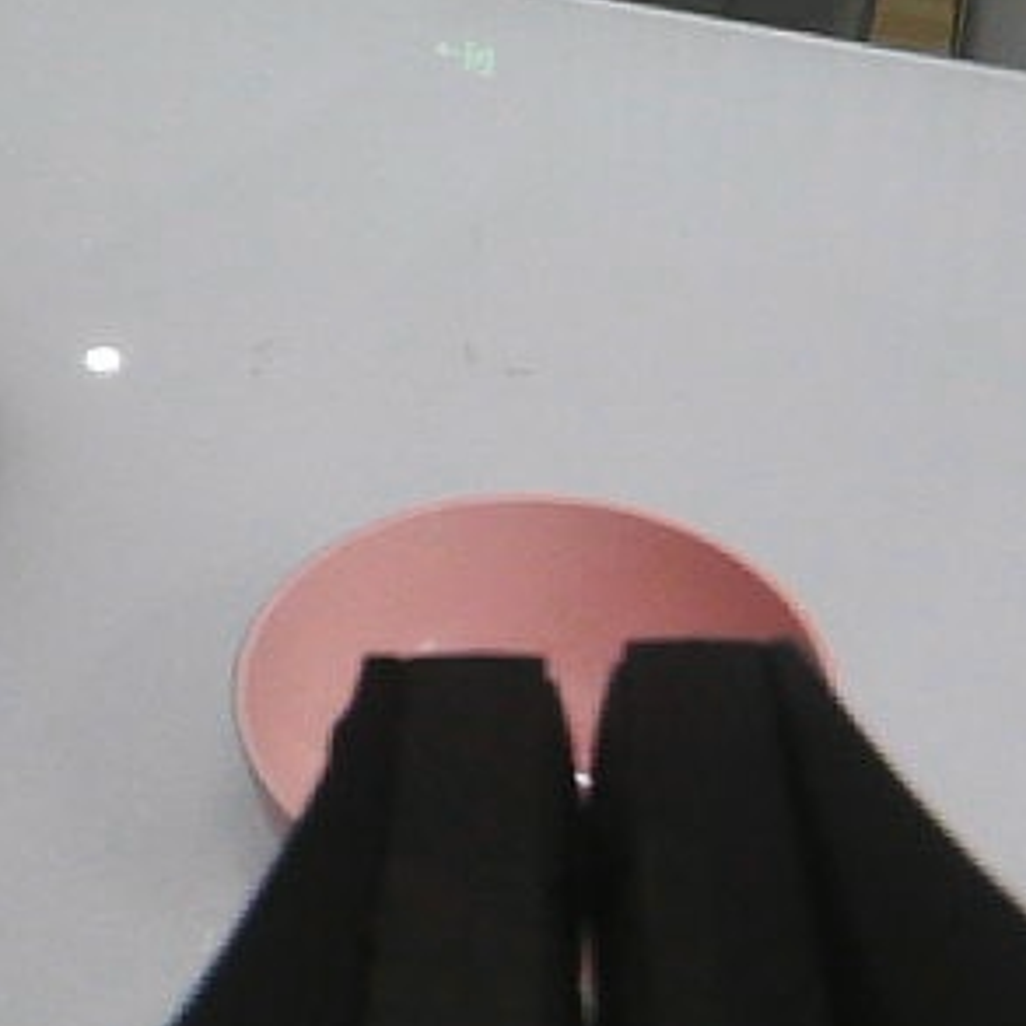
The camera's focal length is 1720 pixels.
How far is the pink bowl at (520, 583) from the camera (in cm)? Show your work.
Physical span ≈ 13.2 cm
Opposite edges: (236, 683), (782, 592)
Span in pixels = √((782 - 236)² + (683 - 592)²) = 554 px
Depth = focal length × physical span / span in pixels = 1720 × 13.2 / 554 = 41.0 cm
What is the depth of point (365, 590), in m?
0.427
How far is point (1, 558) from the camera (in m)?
0.504
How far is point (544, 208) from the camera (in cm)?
72.4
